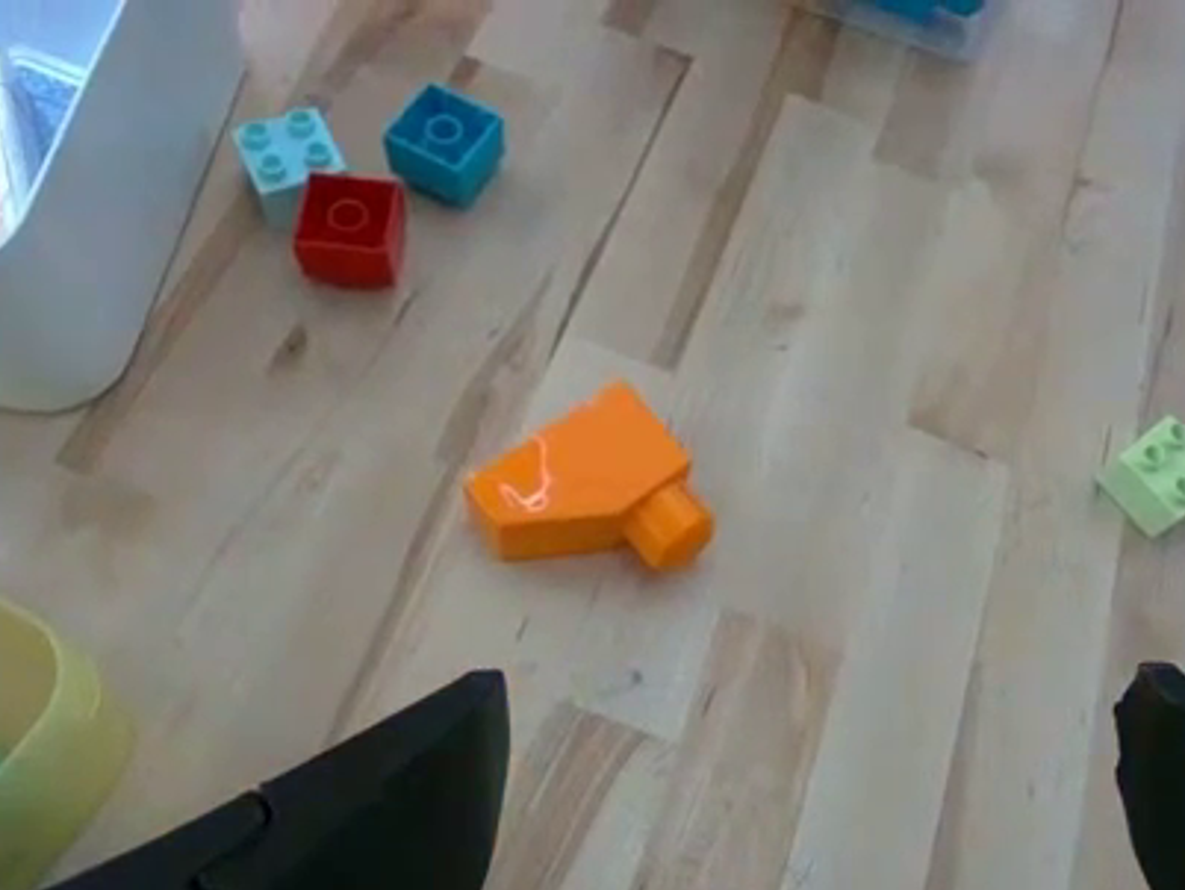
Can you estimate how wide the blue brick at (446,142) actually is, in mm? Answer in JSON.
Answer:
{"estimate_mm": 39}
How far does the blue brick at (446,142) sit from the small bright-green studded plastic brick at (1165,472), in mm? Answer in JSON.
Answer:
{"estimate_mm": 290}
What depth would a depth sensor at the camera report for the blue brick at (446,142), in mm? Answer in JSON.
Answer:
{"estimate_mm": 349}
